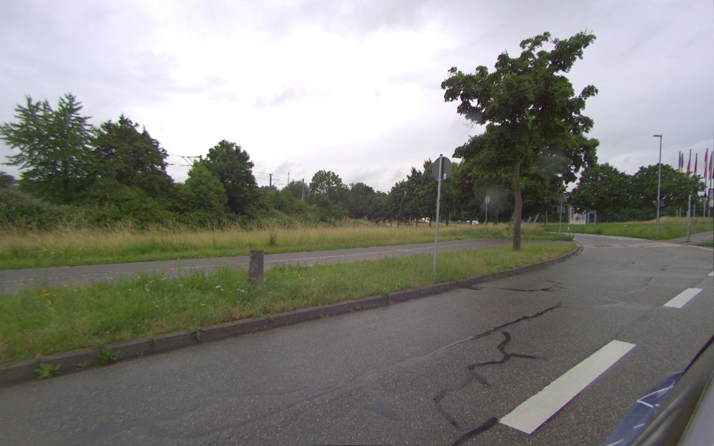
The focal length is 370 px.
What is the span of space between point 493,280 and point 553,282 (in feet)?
4.65

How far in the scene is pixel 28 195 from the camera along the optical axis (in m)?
29.6

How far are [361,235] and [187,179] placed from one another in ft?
92.4

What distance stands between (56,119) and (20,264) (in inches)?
1233

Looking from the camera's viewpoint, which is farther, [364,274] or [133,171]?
[133,171]

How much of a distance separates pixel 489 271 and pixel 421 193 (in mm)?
58588

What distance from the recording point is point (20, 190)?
30079mm

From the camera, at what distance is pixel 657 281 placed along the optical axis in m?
9.25

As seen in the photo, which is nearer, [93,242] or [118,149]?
[93,242]

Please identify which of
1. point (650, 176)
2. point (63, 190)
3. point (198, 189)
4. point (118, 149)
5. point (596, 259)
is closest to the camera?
point (596, 259)

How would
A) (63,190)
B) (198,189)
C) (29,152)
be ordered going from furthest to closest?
(198,189) → (63,190) → (29,152)

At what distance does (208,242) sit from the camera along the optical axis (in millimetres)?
13186

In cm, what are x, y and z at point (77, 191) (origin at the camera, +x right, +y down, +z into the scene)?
(-2400, -232, 3225)

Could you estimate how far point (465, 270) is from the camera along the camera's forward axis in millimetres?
9489

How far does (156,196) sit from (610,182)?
8568 centimetres

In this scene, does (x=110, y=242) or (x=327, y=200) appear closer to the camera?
(x=110, y=242)

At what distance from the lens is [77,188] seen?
106ft

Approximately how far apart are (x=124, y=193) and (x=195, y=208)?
7.24m

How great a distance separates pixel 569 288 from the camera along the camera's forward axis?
8304mm

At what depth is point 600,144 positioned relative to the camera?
32.1 metres

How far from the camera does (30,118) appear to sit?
97.3 feet

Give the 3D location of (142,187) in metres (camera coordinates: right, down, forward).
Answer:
(-20.08, -2.90, 35.33)

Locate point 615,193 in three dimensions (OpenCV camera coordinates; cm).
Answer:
(5618, -512, 7870)
